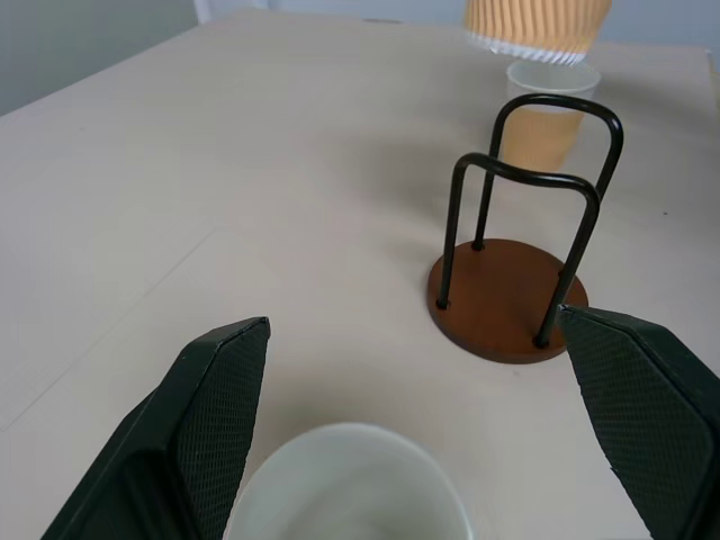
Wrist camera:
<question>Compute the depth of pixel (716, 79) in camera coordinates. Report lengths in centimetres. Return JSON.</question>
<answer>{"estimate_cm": 49.5}</answer>
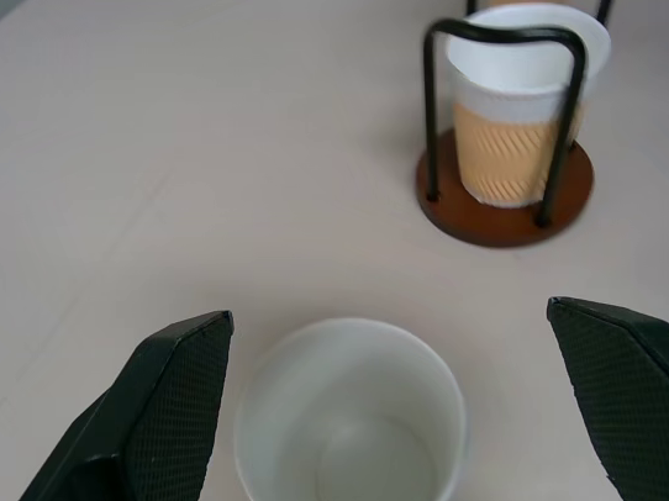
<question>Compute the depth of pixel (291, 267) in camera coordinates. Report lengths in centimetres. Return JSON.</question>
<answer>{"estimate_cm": 28.5}</answer>
